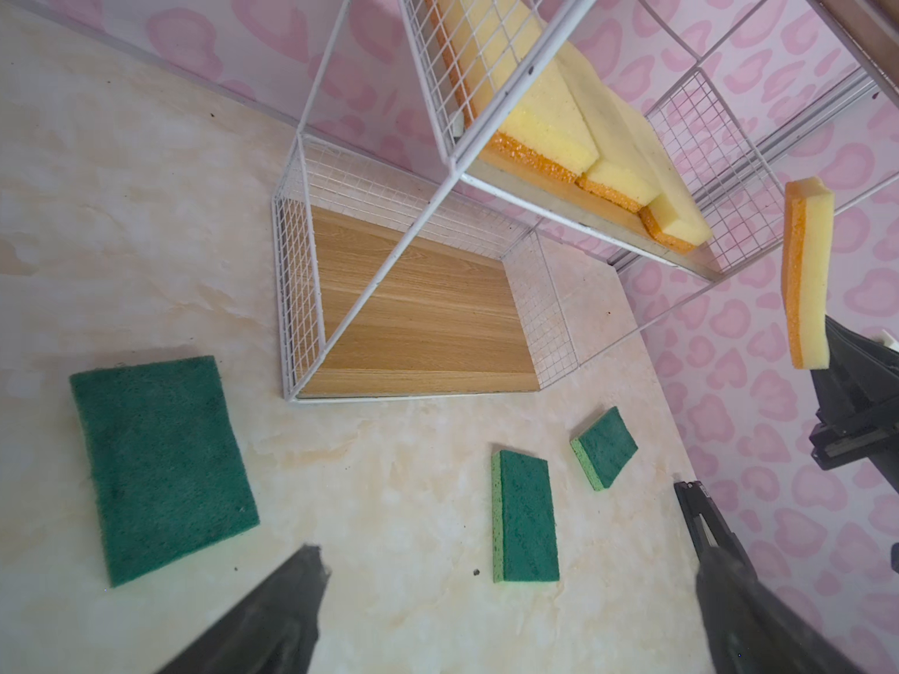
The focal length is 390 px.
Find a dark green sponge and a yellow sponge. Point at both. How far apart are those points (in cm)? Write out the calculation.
Dark green sponge: at (604, 446), depth ~ 53.2 cm
Yellow sponge: at (808, 198), depth ~ 24.0 cm
Gap across the image ~ 22.0 cm
Depth gap = 53.2 - 24.0 = 29.2 cm
Straight-line distance = sqrt(gap across the image**2 + depth gap**2) = sqrt(22.0**2 + 29.2**2) = 36.6 cm
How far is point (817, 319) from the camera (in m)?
0.266
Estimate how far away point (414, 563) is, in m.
0.323
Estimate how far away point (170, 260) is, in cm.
29.9
